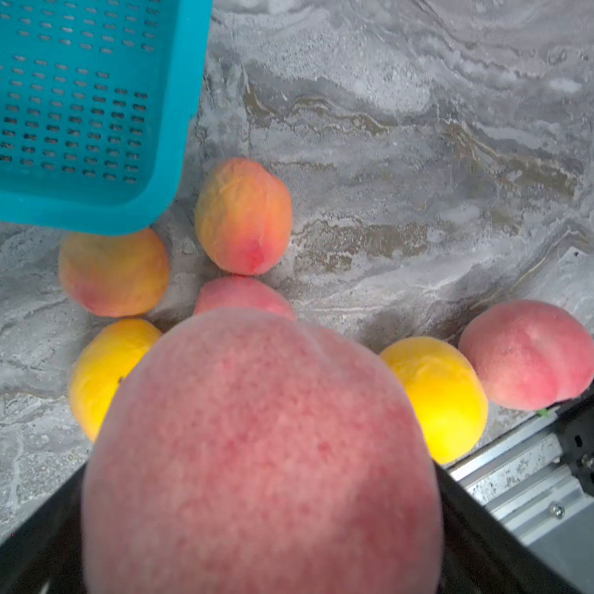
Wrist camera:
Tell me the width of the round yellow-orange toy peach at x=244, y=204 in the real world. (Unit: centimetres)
6.3 centimetres.
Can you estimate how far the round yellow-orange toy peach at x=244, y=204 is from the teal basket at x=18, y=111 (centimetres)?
19.4 centimetres.
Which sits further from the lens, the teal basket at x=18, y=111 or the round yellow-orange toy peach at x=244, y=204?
The teal basket.
